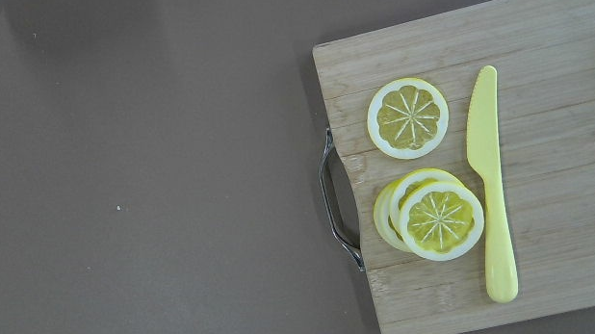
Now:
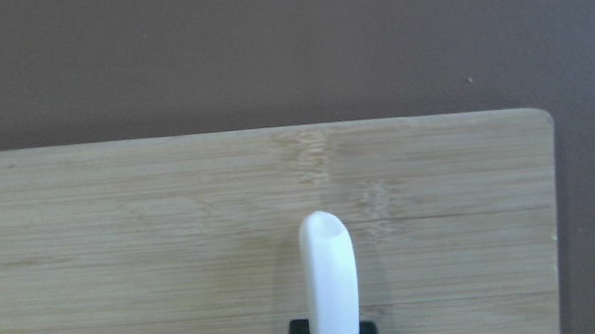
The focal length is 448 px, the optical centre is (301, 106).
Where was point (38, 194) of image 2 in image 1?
[521, 14]
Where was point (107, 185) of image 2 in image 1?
[556, 3]
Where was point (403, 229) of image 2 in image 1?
out of view
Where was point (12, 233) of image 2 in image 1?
[509, 35]
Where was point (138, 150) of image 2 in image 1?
out of view
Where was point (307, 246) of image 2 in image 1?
out of view
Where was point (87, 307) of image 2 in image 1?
[551, 67]
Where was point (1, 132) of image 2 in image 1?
out of view
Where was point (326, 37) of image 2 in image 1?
out of view
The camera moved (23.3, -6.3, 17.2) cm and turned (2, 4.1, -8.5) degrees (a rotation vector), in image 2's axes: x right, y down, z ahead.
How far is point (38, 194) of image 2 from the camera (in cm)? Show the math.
Same point in image 1: (521, 14)
Lens distortion: small
Corrected for the turn = (521, 14) rotated by (-2, -4.1, 8.5) degrees = (491, 63)
Disparity in x = 491 - 38 = 453 px
Pixels from centre = 491 - 301 = 190 px
Depth = (focal length * move right - pixels from centre * move ahead) / disparity = (448 * 23.3 - 190 * 17.2) / 453 = (10438.4 - 3268) / 453 = 7170.4 / 453 = 15.8 cm
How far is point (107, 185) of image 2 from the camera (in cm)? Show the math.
Same point in image 1: (556, 3)
Lens distortion: small
Corrected for the turn = (556, 3) rotated by (-2, -4.1, 8.5) degrees = (524, 58)
Disparity in x = 524 - 107 = 417 px
Pixels from centre = 524 - 301 = 223 px
Depth = (focal length * move right - pixels from centre * move ahead) / disparity = (448 * 23.3 - 223 * 17.2) / 417 = (10438.4 - 3835.6) / 417 = 6602.8 / 417 = 15.8 cm
